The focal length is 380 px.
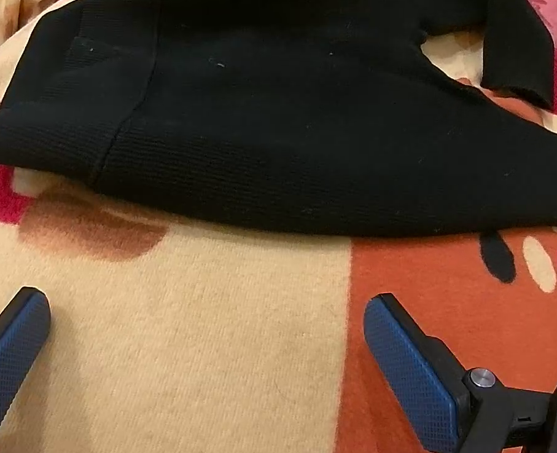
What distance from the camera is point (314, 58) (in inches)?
8.24

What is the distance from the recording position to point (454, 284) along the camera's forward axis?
15.8 centimetres

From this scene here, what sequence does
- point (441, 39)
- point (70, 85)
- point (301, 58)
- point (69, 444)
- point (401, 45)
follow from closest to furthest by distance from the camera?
point (69, 444) → point (70, 85) → point (301, 58) → point (401, 45) → point (441, 39)

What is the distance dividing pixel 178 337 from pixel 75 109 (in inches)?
3.71

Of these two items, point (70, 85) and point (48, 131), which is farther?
point (70, 85)

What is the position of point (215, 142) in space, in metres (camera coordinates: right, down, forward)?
(-0.023, -0.031, 0.135)

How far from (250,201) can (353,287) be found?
0.168 ft

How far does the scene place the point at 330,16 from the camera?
223 millimetres

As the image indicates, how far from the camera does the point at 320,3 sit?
0.22m

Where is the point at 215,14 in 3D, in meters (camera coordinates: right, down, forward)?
(-0.034, -0.126, 0.198)

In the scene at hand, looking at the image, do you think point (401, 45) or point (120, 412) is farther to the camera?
point (401, 45)

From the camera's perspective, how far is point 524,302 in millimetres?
165

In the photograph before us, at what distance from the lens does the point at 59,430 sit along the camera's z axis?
0.08 metres

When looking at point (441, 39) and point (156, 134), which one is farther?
point (441, 39)

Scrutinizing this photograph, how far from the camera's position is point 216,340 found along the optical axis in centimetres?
11.7

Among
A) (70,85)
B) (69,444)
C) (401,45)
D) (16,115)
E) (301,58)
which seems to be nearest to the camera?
(69,444)

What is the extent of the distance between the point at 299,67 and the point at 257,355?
157mm

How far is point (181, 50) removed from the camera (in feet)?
0.62

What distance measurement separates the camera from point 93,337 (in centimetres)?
10.4

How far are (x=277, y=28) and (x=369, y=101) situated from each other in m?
0.07

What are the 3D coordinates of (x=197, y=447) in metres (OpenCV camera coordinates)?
(-0.020, 0.065, 0.095)

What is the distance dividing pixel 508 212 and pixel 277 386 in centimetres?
16.0

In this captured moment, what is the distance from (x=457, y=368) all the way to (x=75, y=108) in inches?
6.10
